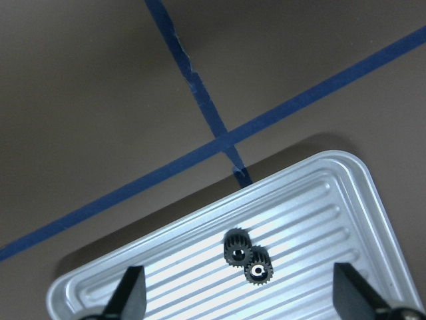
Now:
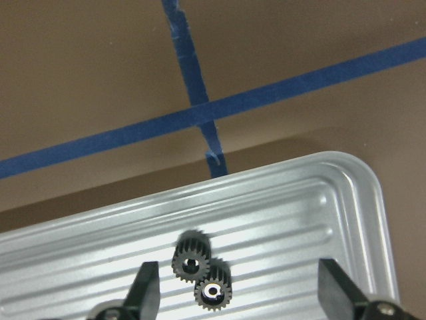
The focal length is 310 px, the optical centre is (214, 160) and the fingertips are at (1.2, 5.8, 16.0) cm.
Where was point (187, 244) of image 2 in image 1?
[232, 239]
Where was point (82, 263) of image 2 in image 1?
[157, 269]
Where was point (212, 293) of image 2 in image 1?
[258, 272]
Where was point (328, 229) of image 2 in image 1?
[336, 207]
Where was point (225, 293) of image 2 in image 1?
[268, 270]
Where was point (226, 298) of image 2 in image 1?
[269, 273]
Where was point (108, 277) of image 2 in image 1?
[177, 276]
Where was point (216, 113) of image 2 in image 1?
[234, 139]
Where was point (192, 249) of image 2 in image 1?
[237, 242]
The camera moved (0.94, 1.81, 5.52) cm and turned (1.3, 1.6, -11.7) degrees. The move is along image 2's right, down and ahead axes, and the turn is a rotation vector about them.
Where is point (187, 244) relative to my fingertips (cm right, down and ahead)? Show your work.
In image 1: (232, 239)
Lens distortion: small
Without the rotation = (232, 239) rotated by (-1.3, -1.6, 11.7) degrees = (206, 248)
Shift in x = 206 - 187 = 19 px
Pixels from centre = 206 - 214 = -8 px
Depth = (focal length * move right - pixels from centre * move ahead) / shift = (310 * 0.94 - (-8) * 5.52) / 19 = (291.4 - (-44.16)) / 19 = 335.56 / 19 = 17.7 cm
Right of the camera = (x - centre x) * depth / focal length = (187 - 214) * 17.7 / 310 = -1.5 cm
Down from the camera = (y - centre y) * depth / focal length = (244 - 160) * 17.7 / 310 = 4.8 cm
Offset = (right, down, depth) - fingertips = (-1.5, 4.8, 17.7) - (1.2, 5.8, 16.0) = (-2.7, -1.0, 1.7) cm
Would closing now pinch that exact spot? no
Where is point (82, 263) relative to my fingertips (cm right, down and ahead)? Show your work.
In image 1: (157, 269)
Lens distortion: small
Without the rotation = (157, 269) rotated by (-1.3, -1.6, 11.7) degrees = (126, 263)
Shift in x = 126 - 82 = 44 px
Pixels from centre = 126 - 214 = -88 px
Depth = (focal length * move right - pixels from centre * move ahead) / shift = (310 * 0.94 - (-88) * 5.52) / 44 = (291.4 - (-485.76)) / 44 = 777.16 / 44 = 17.7 cm
Right of the camera = (x - centre x) * depth / focal length = (82 - 214) * 17.7 / 310 = -7.5 cm
Down from the camera = (y - centre y) * depth / focal length = (263 - 160) * 17.7 / 310 = 5.9 cm
Offset = (right, down, depth) - fingertips = (-7.5, 5.9, 17.7) - (1.2, 5.8, 16.0) = (-8.7, 0.1, 1.7) cm
Would closing now pinch that exact spot? no
